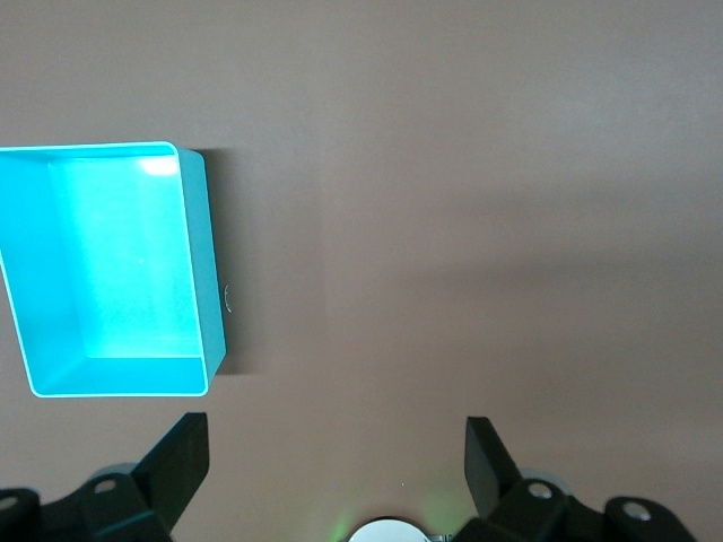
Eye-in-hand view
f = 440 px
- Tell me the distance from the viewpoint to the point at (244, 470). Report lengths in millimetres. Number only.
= 712
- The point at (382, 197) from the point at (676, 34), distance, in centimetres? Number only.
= 42
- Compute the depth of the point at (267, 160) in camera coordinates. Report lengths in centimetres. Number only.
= 60
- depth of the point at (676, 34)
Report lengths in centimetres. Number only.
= 55
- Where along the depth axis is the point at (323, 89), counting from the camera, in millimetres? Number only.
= 572
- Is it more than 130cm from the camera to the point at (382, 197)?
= no
